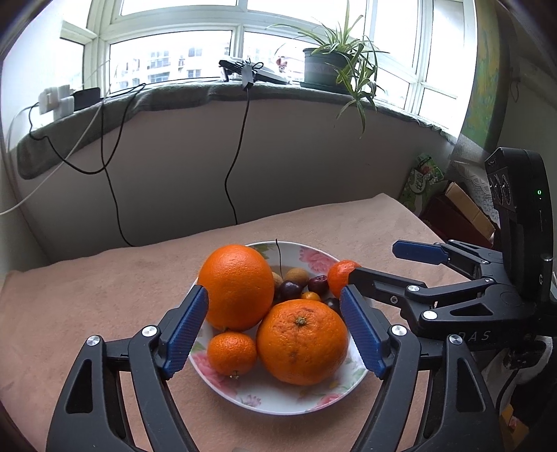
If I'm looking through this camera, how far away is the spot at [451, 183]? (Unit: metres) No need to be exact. Around 0.58 m.
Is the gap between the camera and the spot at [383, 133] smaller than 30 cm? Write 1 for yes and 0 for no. 0
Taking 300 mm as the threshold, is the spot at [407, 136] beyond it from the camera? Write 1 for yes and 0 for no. 1
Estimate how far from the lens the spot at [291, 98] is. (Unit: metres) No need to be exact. Its depth is about 0.36 m.
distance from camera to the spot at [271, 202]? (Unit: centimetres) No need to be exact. The depth is 48 cm.
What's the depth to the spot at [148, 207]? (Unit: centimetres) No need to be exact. Its depth is about 35 cm.
